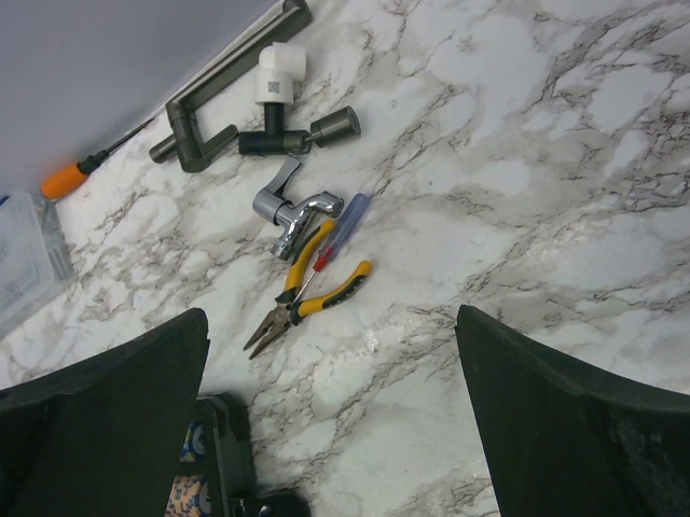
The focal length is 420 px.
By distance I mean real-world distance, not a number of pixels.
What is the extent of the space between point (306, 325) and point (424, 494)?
7.20 inches

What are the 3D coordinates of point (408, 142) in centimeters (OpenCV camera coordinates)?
(5.4, -10.8, 38.5)

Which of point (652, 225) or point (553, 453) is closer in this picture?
point (553, 453)

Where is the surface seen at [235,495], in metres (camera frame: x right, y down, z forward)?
(-0.103, 0.215, 0.383)

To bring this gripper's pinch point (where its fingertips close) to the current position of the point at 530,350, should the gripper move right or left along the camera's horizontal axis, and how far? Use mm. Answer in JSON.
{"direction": "right", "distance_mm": 49}

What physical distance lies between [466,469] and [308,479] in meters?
0.152

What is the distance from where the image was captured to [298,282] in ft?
1.343

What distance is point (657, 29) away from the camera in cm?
31.3

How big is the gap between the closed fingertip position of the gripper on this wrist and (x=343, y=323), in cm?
25.4

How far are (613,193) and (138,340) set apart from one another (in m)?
0.339

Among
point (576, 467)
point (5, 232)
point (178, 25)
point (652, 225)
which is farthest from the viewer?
point (5, 232)

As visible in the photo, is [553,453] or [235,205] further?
[235,205]

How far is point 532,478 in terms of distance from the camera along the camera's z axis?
89 mm

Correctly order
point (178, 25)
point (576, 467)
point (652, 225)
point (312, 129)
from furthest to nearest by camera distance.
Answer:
point (178, 25), point (312, 129), point (652, 225), point (576, 467)

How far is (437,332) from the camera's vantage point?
1.199 feet

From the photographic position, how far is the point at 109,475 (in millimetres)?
87

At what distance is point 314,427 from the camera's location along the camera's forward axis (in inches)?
16.01

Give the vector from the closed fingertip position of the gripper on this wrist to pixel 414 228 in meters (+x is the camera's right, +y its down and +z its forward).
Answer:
(0.065, -0.049, 0.229)

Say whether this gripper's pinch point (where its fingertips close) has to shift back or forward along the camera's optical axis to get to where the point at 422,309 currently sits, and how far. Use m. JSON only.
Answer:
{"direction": "forward", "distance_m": 0.223}

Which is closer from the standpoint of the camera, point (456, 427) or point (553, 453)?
point (553, 453)

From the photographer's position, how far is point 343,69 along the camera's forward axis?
16.32 inches

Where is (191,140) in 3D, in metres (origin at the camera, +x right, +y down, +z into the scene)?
(-0.171, -0.132, 0.458)

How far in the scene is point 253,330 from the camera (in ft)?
1.439

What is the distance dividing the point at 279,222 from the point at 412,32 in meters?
0.216

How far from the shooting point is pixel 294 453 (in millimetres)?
413

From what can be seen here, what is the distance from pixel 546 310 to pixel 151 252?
1.409 feet

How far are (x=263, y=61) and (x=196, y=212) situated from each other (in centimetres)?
18.0
